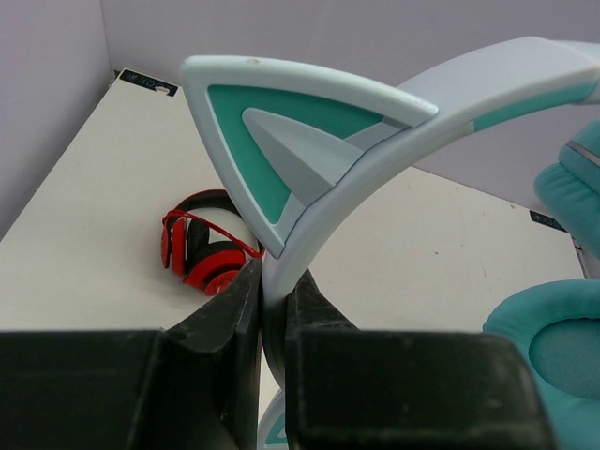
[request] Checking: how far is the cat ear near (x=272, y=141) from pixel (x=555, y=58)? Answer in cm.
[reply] 6.0cm or so.
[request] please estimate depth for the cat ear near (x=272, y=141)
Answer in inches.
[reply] I'd say 3.2in.
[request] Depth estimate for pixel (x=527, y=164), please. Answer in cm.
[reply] It's roughly 80.3cm from the lens.
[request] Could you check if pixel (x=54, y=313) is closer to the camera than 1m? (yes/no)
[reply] yes
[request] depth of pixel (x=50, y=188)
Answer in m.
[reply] Maybe 0.575m.
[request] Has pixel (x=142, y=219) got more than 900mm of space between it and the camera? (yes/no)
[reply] no
